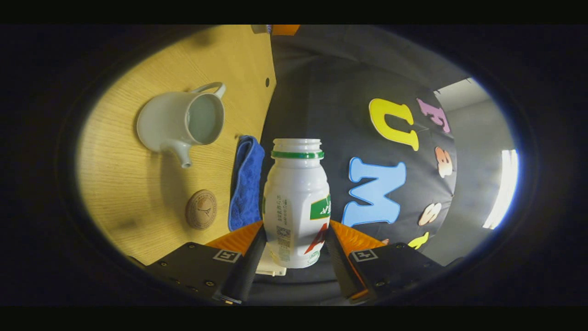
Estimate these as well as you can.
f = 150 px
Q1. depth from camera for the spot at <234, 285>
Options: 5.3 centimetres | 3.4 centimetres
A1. 5.3 centimetres

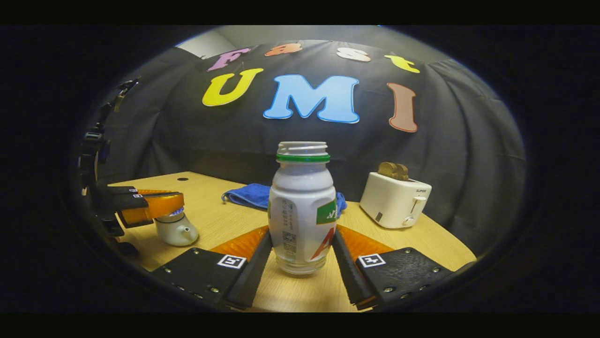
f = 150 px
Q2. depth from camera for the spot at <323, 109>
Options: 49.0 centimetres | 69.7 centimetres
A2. 49.0 centimetres

